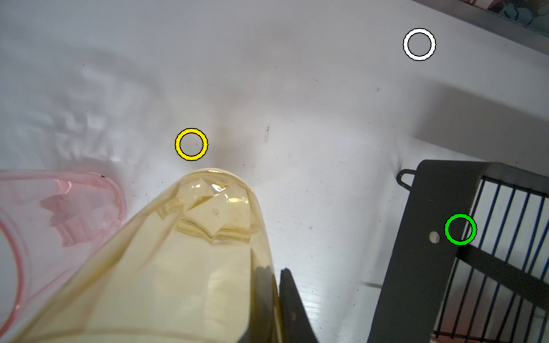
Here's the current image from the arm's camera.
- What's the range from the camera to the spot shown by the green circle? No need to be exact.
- 13 cm or so.
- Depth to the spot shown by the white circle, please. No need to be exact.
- Approximately 19 cm.
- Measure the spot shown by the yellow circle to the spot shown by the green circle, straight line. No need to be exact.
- Close to 21 cm.
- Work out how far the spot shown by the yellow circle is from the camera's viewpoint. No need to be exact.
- Roughly 18 cm from the viewpoint.
